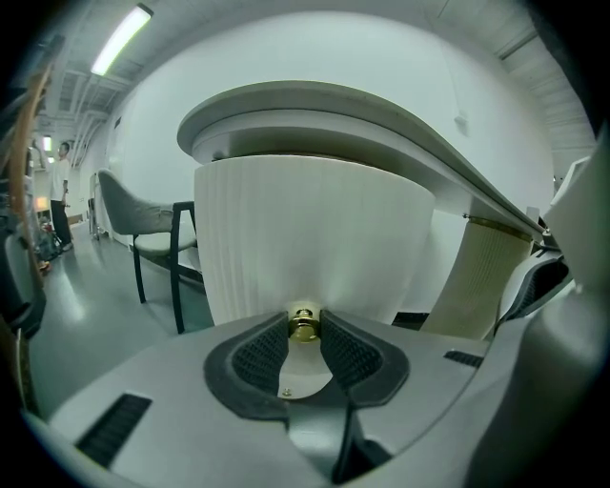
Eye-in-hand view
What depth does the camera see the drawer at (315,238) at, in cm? Approximately 9.7 centimetres.
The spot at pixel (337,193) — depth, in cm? Around 8.9 centimetres.
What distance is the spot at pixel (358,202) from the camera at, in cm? The depth is 9.3 centimetres.
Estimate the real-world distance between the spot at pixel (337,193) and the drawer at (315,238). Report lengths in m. I get 0.034 metres.
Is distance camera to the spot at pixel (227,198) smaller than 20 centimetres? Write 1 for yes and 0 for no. 1
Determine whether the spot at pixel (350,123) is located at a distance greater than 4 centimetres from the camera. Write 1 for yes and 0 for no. 1
